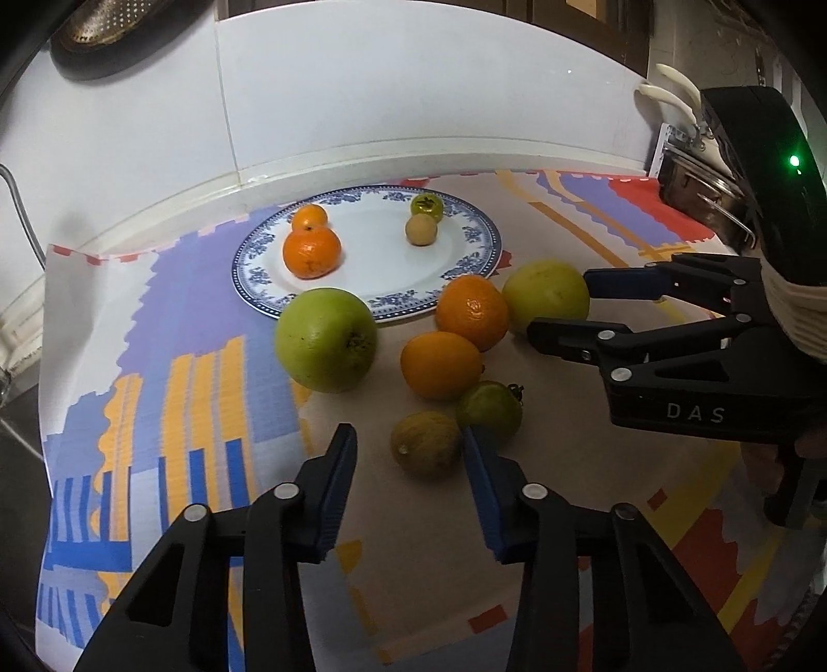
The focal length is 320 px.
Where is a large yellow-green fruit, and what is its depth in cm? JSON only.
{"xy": [549, 288], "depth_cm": 15.1}
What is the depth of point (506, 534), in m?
0.064
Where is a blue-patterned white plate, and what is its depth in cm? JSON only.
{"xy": [400, 278], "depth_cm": 21.6}
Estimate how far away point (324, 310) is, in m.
0.132
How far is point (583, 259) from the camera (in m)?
0.247
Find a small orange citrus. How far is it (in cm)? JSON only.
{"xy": [472, 309], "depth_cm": 15.4}
